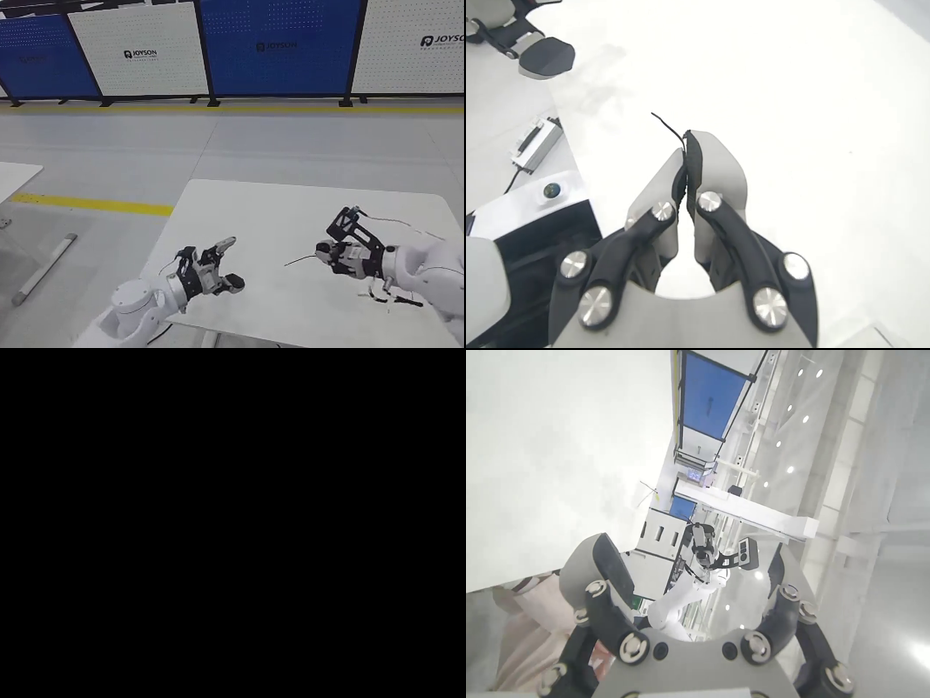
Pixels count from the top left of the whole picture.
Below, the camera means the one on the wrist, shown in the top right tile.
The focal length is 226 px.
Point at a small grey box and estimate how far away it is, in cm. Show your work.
Location: (533, 145)
Opposite edges: (527, 134), (548, 152)
Size in the image = sqrt((548 - 527)^2 + (152 - 134)^2) = 28 px
Actual size ≈ 10.4 cm
Distance from the camera = focal length * actual size / size in the image = 226 * 10.4 / 28 = 83.9 cm
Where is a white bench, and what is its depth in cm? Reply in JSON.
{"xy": [792, 73], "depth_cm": 36.0}
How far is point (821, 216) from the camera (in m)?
0.295
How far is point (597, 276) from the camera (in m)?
0.062
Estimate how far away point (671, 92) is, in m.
0.373
